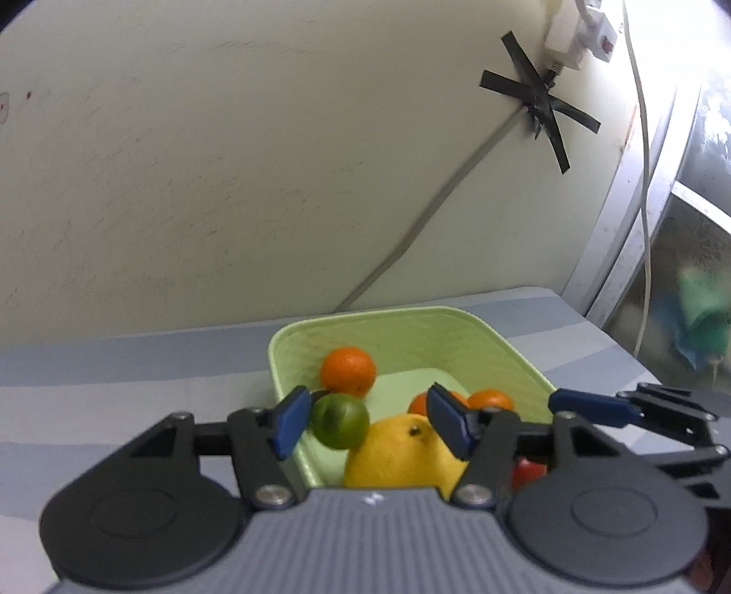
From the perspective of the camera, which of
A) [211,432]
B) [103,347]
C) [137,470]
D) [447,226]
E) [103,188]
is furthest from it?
[447,226]

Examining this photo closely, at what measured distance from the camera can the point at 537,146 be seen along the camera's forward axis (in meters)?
0.33

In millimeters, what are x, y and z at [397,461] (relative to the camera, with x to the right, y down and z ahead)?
(11, 67, 146)

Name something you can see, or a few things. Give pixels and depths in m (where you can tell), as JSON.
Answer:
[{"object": "green lime", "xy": [341, 421], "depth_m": 0.165}, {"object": "taped cable", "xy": [417, 230]}, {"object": "big yellow fruit", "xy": [402, 455], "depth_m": 0.147}, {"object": "light green basket", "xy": [480, 341], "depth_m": 0.272}]

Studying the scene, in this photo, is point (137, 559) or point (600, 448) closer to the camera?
point (137, 559)

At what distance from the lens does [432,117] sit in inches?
10.37

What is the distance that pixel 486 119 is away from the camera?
0.28 m

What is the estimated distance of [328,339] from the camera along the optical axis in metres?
0.24

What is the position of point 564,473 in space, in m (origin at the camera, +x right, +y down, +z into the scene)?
(0.042, 0.035, 0.061)

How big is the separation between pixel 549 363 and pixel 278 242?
30.2cm

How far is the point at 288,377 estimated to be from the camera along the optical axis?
220 millimetres

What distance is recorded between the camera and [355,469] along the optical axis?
0.507ft

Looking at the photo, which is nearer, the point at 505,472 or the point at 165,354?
the point at 505,472

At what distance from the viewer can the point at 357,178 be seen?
27.4 cm

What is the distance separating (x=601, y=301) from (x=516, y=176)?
343 mm

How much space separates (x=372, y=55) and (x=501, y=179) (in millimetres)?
202

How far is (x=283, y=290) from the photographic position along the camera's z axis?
31.2 cm

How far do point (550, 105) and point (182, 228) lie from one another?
1.279 feet
